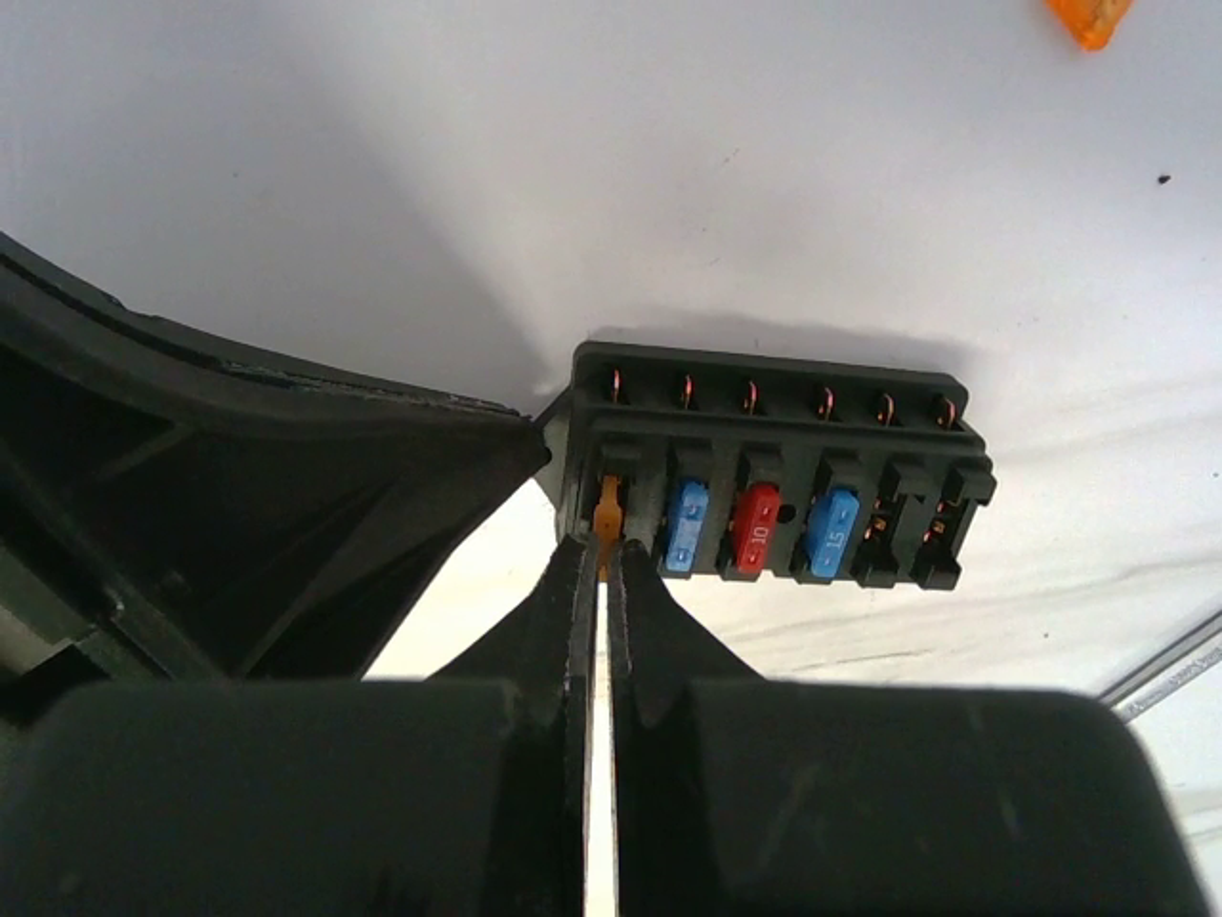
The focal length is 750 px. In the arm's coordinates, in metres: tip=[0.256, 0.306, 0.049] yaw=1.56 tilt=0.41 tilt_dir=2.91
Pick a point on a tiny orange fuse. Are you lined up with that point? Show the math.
Tiny orange fuse: pixel (1089, 33)
Where the gripper would land: (585, 527)
Error right in the picture ≈ 0.104 m
Error up in the picture ≈ 0.091 m
Picture right, in the arm's axes = (cos(yaw), sin(yaw)) = (cos(1.56), sin(1.56)) = (0.011, 1.000)
Picture up, in the arm's axes = (-sin(yaw), cos(yaw)) = (-1.000, 0.011)
Move = error right · picture right + error up · picture up = 0.104 · (0.011, 1.000) + 0.091 · (-1.000, 0.011) = (-0.090, 0.105) m
New position = tip + move = (0.256, 0.306) + (-0.090, 0.105) = (0.166, 0.411) m
Length of the move = √((-0.090)² + 0.105²) = 0.138 m
Lined up (within 0.02 m)? 0.138 ≥ 0.02, so no
